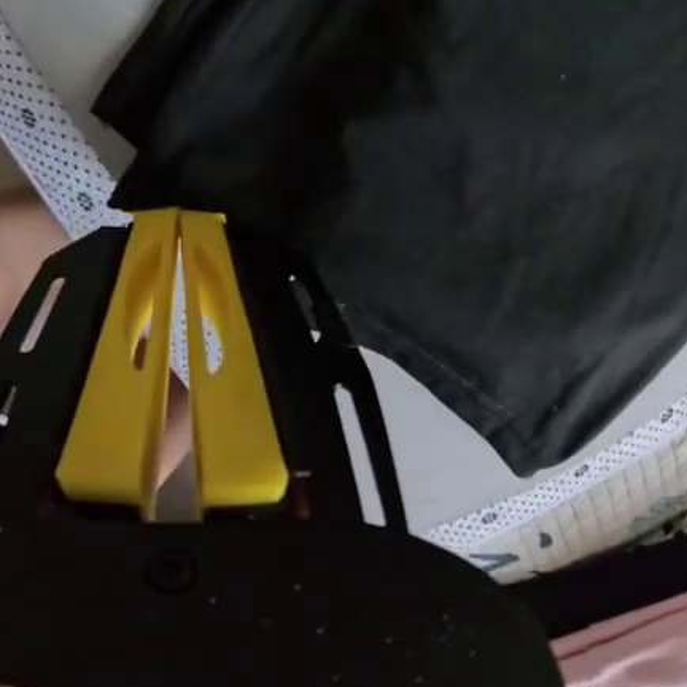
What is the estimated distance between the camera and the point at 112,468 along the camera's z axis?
0.060 metres

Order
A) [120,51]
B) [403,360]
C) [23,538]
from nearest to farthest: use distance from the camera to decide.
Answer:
1. [23,538]
2. [120,51]
3. [403,360]

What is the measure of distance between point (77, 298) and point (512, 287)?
152mm

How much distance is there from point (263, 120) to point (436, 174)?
6.3cm

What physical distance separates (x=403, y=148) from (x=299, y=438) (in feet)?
0.358

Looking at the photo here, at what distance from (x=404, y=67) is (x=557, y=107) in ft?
0.191

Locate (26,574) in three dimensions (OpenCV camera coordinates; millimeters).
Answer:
(-34, 31, 42)

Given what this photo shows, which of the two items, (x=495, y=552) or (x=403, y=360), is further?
(x=495, y=552)

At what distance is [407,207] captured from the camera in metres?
0.155

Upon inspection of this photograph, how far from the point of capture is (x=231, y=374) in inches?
3.07

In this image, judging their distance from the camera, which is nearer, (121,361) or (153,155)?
(121,361)

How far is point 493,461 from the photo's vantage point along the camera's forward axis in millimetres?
231

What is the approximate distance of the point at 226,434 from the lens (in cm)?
7.0

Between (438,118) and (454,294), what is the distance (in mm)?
64

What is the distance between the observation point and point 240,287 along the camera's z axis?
0.092 m

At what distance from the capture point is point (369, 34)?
0.126m

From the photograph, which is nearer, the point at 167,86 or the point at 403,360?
the point at 167,86

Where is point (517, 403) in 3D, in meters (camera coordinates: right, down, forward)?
(0.076, 0.028, 0.197)

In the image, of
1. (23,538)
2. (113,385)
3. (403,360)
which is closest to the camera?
(23,538)

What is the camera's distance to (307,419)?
2.99 inches

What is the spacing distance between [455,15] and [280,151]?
0.252 ft

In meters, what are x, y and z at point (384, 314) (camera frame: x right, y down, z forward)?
(0.015, -0.011, 0.174)

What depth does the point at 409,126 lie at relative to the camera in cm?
14.0
